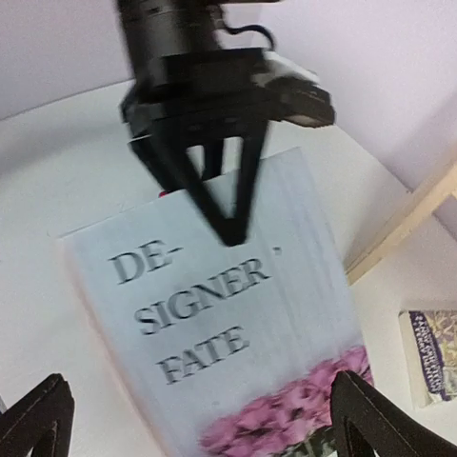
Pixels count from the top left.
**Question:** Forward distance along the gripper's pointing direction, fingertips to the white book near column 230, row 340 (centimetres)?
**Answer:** 7.6 cm

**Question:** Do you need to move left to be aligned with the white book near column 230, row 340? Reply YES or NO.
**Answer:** NO

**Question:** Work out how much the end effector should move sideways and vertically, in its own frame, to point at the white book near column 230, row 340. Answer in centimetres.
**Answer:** right: 1.7 cm and down: 5.3 cm

